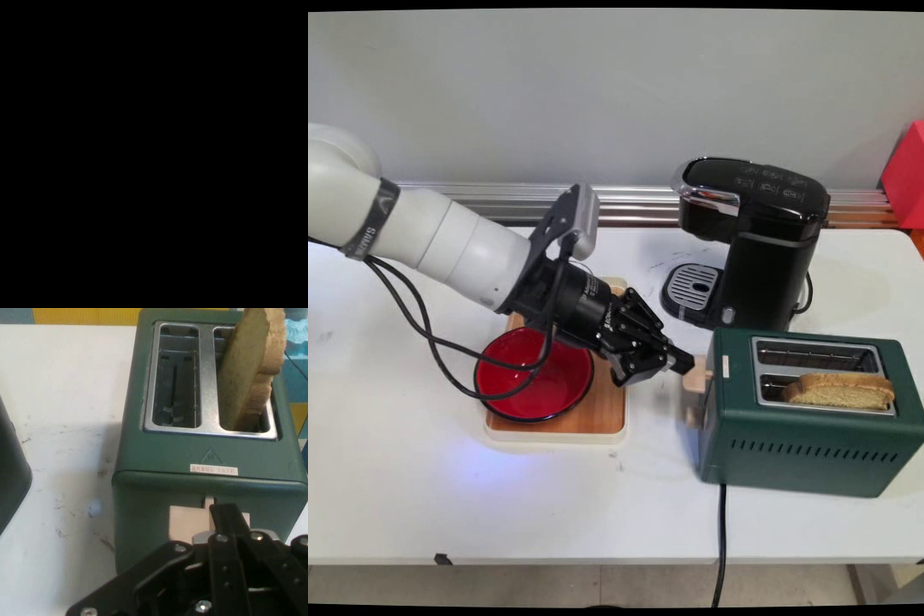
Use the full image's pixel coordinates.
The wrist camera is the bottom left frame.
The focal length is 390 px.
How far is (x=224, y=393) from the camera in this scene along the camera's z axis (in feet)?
1.087

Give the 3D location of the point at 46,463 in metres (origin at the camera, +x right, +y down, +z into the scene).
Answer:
(-0.124, 0.002, 0.449)

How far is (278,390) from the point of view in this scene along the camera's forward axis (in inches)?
11.72

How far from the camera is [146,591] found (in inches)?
4.63

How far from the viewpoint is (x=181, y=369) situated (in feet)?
1.248

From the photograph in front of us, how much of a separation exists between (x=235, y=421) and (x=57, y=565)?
210 millimetres

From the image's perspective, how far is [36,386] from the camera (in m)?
0.541

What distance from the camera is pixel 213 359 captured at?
0.319 meters

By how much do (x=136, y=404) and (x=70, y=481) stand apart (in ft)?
0.601

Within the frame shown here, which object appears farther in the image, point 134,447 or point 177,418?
point 177,418

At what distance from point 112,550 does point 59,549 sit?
0.166 ft

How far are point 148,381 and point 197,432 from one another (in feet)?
0.222

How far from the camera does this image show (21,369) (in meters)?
0.564

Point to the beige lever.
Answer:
(188, 521)

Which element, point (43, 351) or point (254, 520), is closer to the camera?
point (254, 520)

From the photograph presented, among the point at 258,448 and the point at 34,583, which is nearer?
the point at 258,448

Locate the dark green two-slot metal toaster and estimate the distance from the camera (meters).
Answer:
(206, 455), 0.249 meters

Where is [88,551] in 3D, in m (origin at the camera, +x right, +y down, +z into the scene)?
(-0.063, 0.087, 0.377)

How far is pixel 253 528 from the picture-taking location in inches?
10.51
